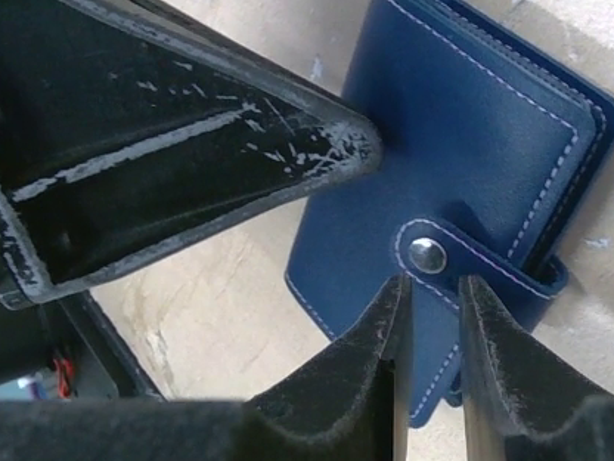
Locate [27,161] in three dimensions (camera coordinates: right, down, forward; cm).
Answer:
(-5.6, -1.4, 14.5)

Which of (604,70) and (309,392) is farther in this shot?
(604,70)

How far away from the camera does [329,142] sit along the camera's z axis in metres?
0.153

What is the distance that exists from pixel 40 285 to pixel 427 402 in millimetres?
96

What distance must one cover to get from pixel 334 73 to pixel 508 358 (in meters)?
0.134

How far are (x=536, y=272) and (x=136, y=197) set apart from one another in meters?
0.093

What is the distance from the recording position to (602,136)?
0.128m

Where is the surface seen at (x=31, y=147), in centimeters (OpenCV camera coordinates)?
(-5.5, -1.7, 14.5)

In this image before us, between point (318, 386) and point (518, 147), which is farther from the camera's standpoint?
point (518, 147)

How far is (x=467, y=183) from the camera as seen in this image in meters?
0.150

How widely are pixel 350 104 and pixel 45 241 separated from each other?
79 mm

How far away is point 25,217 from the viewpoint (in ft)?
0.459

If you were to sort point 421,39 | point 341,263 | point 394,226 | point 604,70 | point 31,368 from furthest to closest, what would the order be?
point 31,368 → point 341,263 → point 394,226 → point 421,39 → point 604,70

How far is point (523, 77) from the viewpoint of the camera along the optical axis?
133 mm

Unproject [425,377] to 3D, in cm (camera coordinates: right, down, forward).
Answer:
(3.2, 3.9, 16.9)

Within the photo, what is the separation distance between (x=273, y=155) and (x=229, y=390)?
0.183m

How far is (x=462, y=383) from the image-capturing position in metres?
0.131

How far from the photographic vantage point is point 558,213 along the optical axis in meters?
0.135

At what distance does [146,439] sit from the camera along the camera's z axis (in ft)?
0.115

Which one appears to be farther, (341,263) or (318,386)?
(341,263)

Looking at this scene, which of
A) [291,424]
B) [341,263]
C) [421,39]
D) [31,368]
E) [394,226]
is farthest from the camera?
[31,368]

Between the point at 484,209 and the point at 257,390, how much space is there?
0.567ft

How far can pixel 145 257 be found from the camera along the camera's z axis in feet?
0.489
